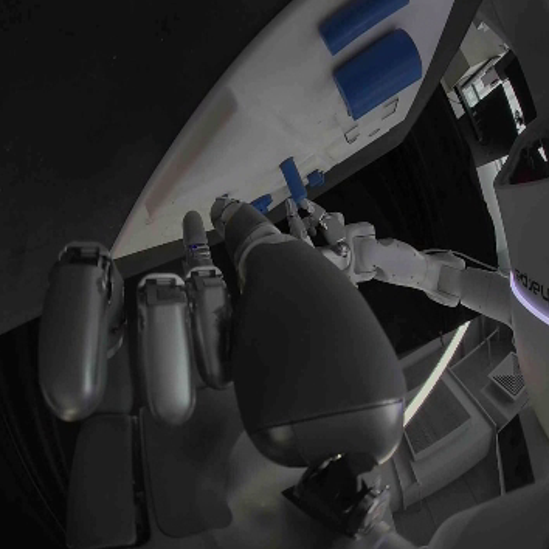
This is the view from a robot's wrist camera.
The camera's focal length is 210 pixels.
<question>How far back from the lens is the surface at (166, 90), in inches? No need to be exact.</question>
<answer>3 in</answer>
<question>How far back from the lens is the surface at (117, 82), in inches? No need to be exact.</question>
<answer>2 in</answer>
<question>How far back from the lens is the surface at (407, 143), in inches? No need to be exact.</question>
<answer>45 in</answer>
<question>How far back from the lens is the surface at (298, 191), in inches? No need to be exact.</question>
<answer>8 in</answer>
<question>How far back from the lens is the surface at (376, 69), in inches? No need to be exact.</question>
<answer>4 in</answer>
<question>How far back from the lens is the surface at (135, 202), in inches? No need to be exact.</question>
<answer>5 in</answer>
